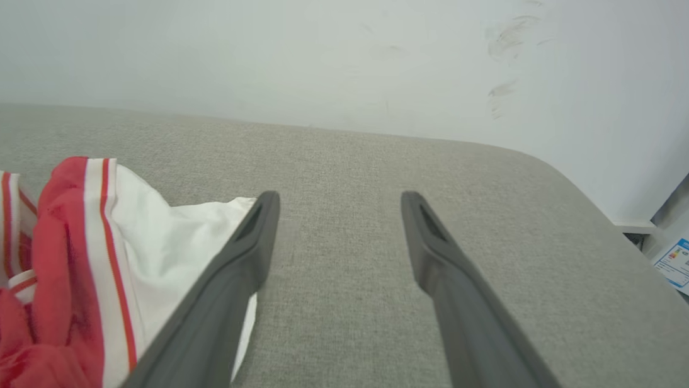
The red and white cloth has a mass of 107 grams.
**Question:** quick check: the white wall seen at (313, 34) or the garment seen at (62, 274) closer to cam?
**Answer:** the garment

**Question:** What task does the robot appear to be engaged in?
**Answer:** Possibly picking up or folding cloth.

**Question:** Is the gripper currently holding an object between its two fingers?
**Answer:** No, it is not.

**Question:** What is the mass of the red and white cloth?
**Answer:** The red and white cloth has a mass of 107 grams.

**Question:** Please tell me the depth of pixel (219, 78) as seen from the camera. [cm]
**Answer:** 54.6 centimetres

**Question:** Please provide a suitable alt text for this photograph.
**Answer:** A two-fingered gripper hovers over a grey surface beside a crumpled red and white striped cloth.

